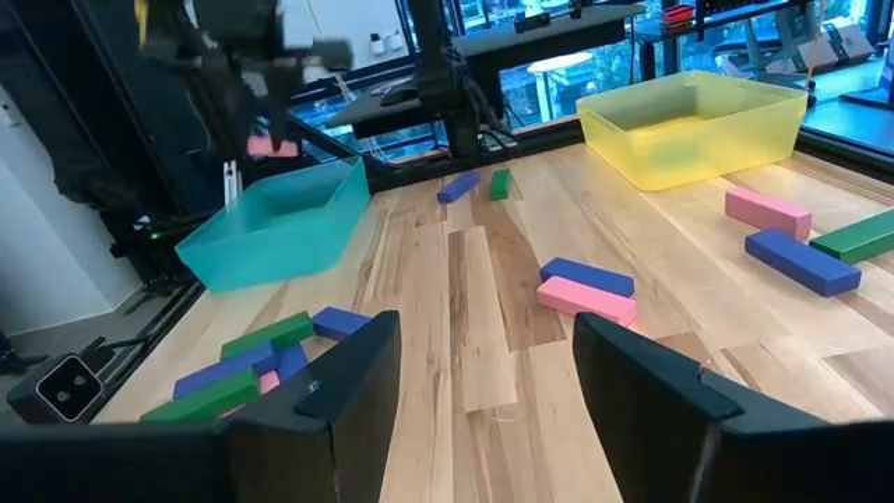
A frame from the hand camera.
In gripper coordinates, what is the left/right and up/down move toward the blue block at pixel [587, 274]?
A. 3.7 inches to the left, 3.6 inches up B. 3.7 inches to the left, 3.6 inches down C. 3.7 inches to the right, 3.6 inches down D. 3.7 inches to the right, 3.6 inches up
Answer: C.
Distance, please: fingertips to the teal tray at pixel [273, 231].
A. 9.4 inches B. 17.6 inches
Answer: B.
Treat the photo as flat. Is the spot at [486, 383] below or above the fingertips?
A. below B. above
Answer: A.
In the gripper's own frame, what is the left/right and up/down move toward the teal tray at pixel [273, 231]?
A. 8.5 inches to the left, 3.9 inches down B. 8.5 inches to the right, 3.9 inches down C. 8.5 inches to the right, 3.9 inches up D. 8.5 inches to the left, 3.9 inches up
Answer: A.
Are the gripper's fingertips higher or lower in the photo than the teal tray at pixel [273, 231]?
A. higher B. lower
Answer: B.
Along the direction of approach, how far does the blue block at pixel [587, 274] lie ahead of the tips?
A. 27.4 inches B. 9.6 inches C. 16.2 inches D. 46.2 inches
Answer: B.
